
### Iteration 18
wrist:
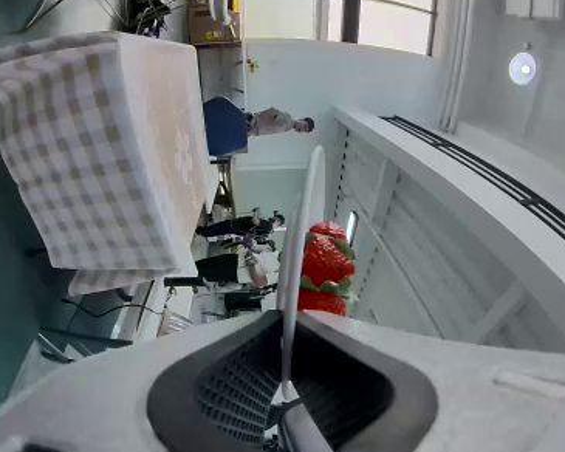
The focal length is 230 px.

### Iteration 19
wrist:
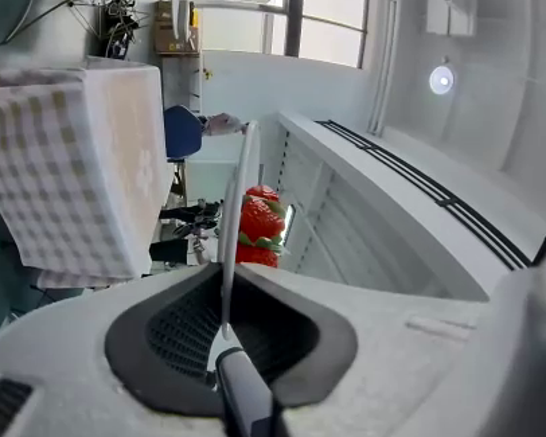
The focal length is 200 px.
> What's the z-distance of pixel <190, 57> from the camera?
2.6 m from the camera.
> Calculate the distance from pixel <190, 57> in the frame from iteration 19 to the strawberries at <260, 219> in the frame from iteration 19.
roughly 3.9 m
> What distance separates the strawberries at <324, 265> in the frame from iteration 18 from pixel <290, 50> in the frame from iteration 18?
Estimated: 4.2 m.
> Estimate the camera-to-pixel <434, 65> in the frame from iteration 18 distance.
Estimated at 3.4 m.
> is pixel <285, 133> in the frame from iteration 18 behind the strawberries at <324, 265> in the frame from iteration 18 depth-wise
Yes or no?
yes
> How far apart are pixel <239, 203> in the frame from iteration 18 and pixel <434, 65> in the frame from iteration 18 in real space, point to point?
They're about 4.9 m apart.
